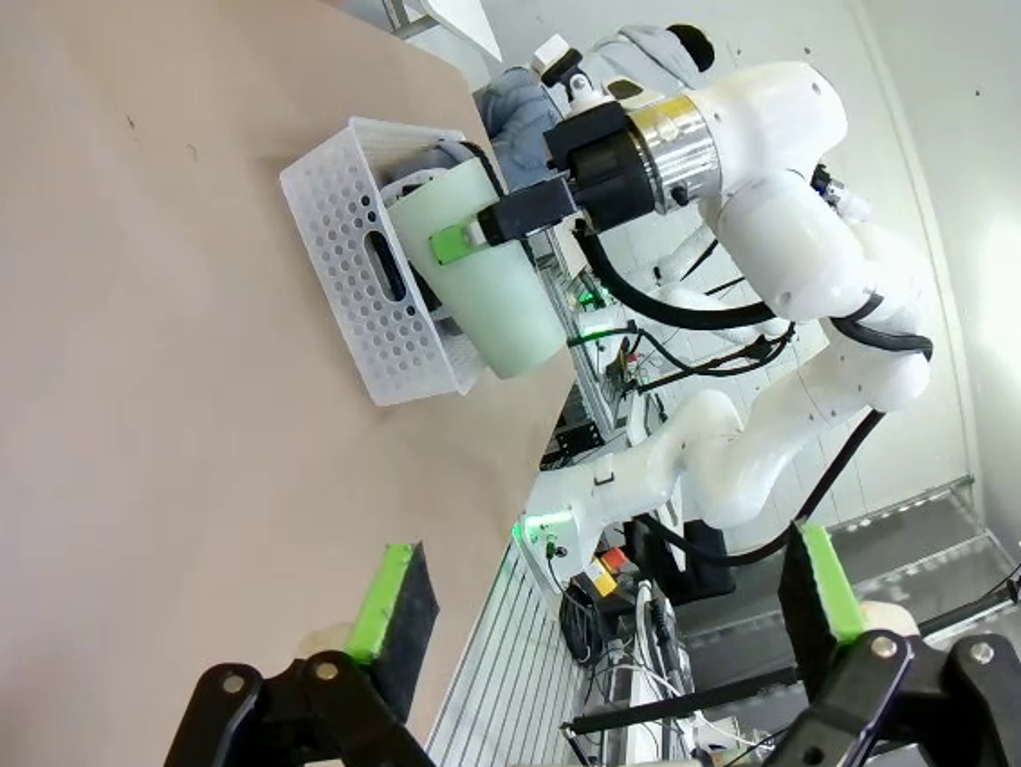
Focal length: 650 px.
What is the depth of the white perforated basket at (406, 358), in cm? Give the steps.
Real size ≈ 21.3 cm
Edge pixels: (368, 120), (393, 402)
Size in the image = √((393 - 368)² + (402 - 120)²) = 283 px
Depth = focal length · real size / size in the image = 650 · 21.3 / 283 = 48.9 cm
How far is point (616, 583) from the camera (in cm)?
116.2
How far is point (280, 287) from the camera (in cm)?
41.2
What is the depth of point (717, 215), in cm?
52.5
